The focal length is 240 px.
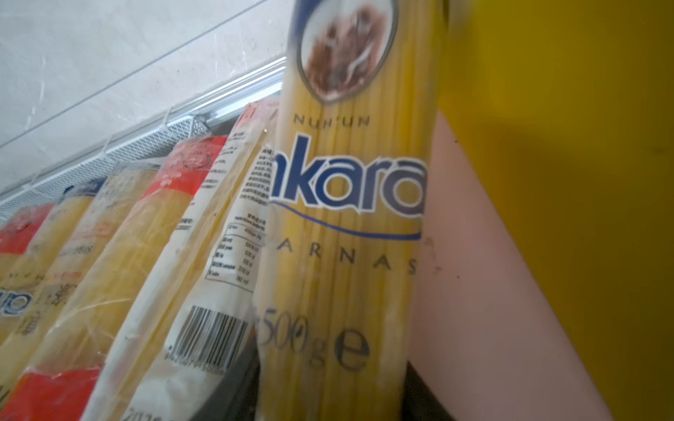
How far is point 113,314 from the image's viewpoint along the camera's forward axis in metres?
0.130

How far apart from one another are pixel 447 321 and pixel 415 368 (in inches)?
0.96

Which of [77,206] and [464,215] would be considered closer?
[464,215]

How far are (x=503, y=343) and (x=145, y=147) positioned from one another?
16.11 inches

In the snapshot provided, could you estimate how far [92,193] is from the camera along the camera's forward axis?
0.808 ft

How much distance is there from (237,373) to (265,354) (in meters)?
0.011

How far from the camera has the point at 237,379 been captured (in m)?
0.068

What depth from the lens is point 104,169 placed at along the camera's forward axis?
34.1 centimetres

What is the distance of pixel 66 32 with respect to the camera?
0.796ft

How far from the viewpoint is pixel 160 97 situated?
30.3 centimetres

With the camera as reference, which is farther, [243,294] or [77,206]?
[77,206]

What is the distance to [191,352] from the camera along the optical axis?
0.318ft

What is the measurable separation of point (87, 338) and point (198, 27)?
0.908ft

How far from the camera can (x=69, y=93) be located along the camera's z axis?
290 millimetres

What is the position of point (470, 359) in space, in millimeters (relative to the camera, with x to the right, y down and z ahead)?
(63, 59, 100)

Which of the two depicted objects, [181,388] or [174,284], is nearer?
[181,388]

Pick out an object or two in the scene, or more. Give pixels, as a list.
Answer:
- blue-topped Ankara bag [347, 218]

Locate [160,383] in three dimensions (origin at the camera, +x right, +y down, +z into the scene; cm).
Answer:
(-6.2, 6.2, 9.0)
